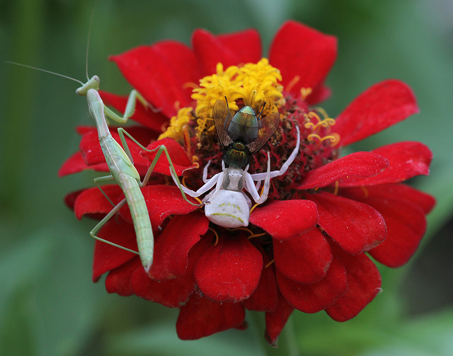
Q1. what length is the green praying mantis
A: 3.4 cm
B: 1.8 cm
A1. A: 3.4 cm

